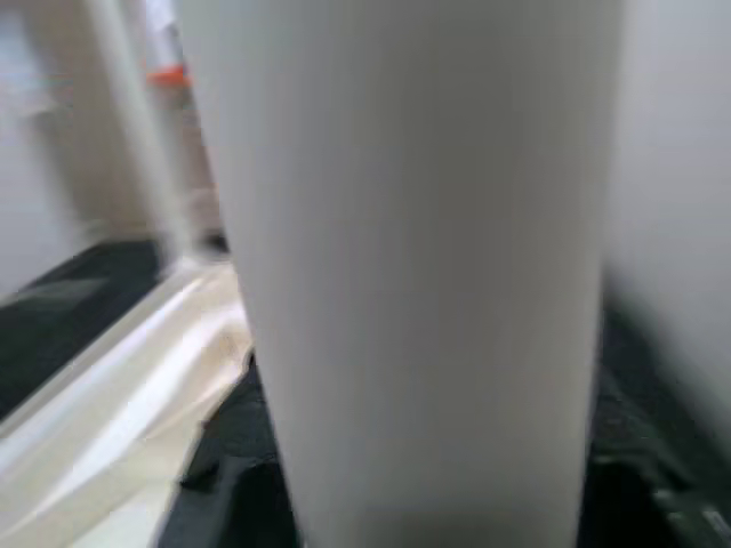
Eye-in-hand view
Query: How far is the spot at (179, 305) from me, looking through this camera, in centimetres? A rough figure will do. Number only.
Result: 49
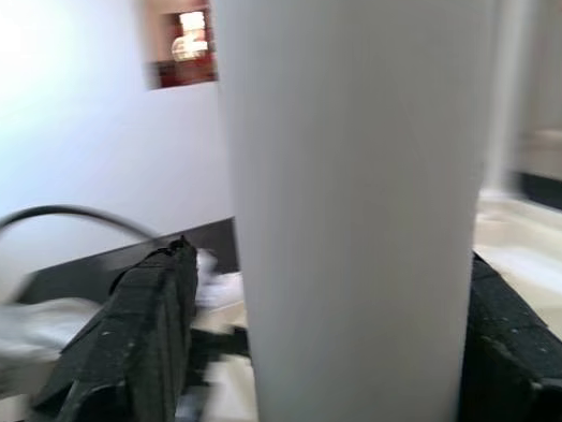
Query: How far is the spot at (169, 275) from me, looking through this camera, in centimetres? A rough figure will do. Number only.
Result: 8
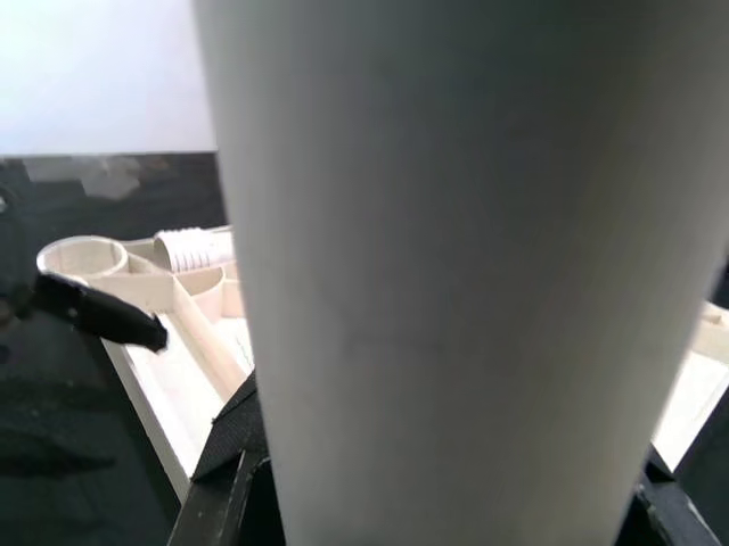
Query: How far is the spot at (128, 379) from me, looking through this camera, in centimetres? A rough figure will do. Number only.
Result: 28
